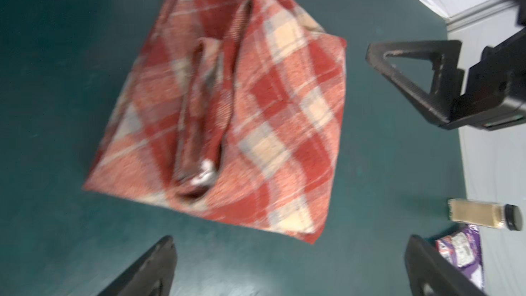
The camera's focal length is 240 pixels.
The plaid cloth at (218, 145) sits 5.0 inches from the gripper's fingertips.
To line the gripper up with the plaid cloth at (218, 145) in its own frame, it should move 2.4 inches to the left and 0.9 inches down.
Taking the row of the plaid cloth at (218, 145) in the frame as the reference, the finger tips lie below it.
